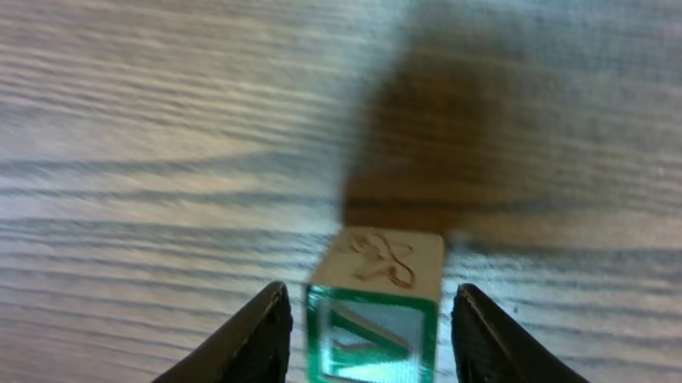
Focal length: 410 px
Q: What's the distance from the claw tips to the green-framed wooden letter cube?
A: 8 millimetres
